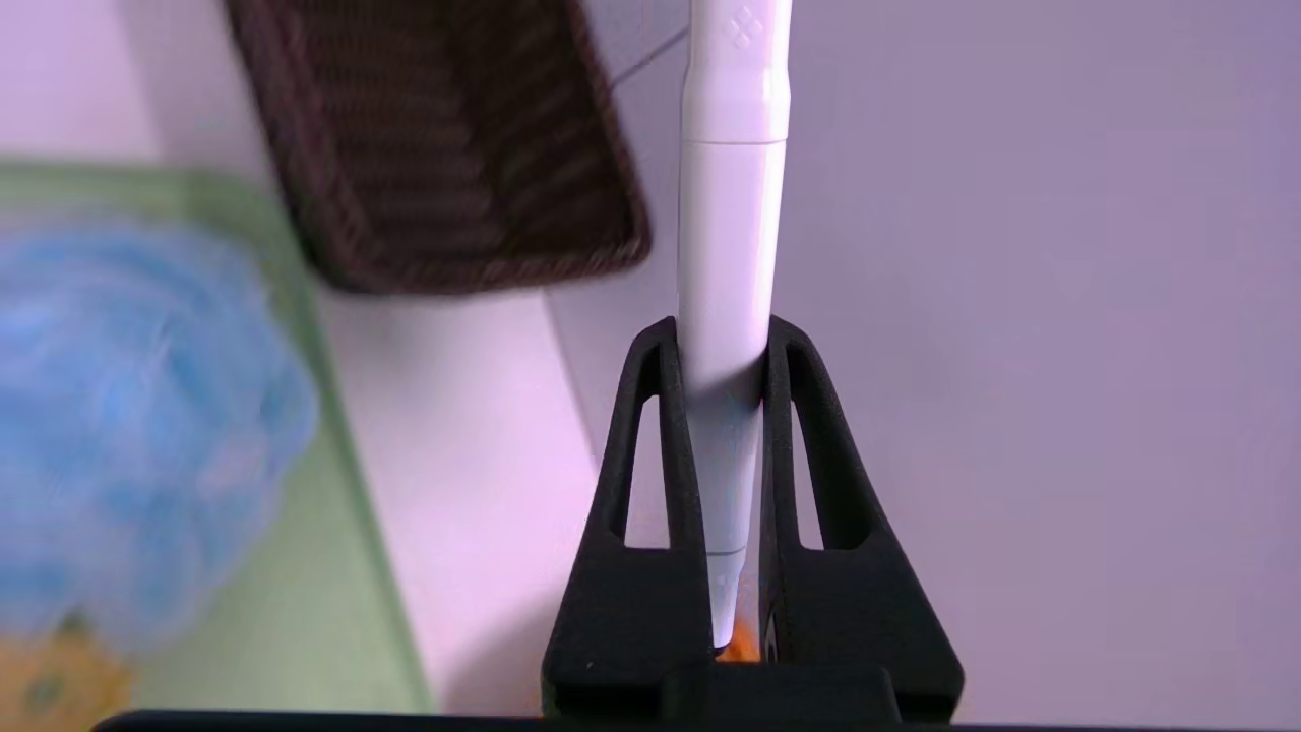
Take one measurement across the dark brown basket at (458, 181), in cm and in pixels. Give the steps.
Physical size ~ 18.5 cm
Opposite edges: (270, 146), (624, 146)
Size in the image = 624 - 270 = 354 px
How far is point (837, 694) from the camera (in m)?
0.06
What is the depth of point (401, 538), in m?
0.34
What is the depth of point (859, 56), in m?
0.31
